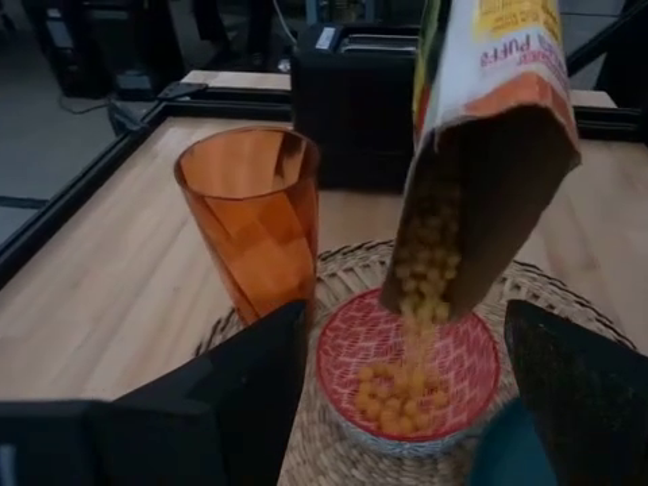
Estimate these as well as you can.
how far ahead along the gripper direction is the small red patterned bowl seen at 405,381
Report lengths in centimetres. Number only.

14

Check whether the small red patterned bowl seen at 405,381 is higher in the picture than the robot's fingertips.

no

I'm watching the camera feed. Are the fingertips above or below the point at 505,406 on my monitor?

above

